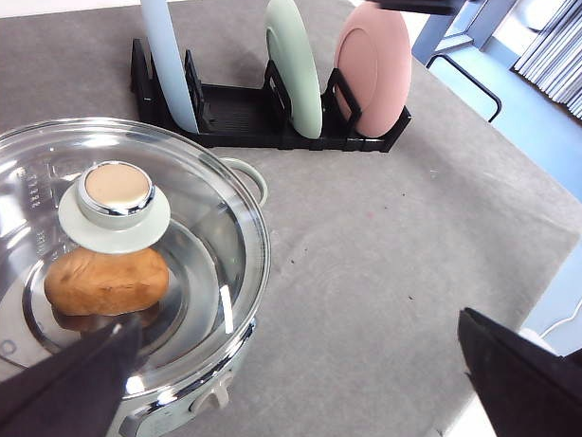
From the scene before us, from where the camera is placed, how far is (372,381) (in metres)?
0.475

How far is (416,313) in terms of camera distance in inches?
21.75

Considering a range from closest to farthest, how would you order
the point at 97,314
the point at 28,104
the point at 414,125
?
1. the point at 97,314
2. the point at 28,104
3. the point at 414,125

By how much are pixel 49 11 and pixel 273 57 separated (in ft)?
1.176

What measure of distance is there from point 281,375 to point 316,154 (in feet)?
1.169

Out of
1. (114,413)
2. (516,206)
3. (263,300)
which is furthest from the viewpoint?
(516,206)

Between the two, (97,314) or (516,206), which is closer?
(97,314)

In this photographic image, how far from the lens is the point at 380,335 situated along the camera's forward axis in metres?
0.515

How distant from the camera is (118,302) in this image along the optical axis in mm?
361

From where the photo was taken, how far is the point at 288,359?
46.0 centimetres

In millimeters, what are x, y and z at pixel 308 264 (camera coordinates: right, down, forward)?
(22, 59, 544)

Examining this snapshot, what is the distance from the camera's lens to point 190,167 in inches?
16.21

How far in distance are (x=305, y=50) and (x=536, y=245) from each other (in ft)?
1.659

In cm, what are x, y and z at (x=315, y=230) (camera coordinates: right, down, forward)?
(3.3, 1.7, 58.2)

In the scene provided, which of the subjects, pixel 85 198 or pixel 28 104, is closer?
pixel 85 198

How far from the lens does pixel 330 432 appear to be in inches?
16.87

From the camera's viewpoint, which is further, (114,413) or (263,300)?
(263,300)

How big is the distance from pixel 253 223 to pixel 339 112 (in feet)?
1.260

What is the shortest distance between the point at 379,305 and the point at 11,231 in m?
0.397

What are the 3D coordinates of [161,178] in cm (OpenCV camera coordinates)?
(-12.5, -3.9, 42.2)

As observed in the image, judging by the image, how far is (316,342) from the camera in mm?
483

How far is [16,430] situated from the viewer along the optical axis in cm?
7.6

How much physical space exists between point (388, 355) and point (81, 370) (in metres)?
0.455
